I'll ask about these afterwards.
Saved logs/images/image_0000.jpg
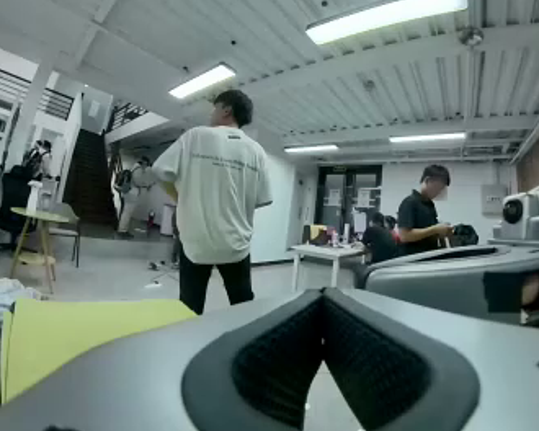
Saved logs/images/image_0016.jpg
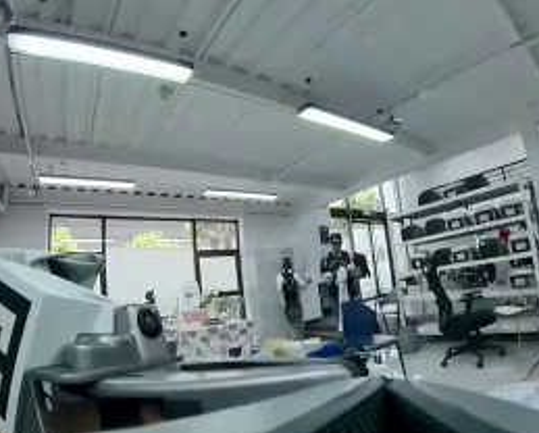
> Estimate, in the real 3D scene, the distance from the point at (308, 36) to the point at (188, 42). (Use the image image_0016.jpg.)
~0.9 m
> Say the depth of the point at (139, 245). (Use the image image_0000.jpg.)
~4.1 m
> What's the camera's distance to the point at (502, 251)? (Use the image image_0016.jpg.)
~2.8 m
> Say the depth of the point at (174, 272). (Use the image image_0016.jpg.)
~5.5 m
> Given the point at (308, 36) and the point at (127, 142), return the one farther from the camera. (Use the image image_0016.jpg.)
The point at (127, 142)
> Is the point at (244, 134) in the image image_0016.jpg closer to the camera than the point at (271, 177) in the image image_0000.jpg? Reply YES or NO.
YES
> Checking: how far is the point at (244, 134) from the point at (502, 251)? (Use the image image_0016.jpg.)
~3.3 m
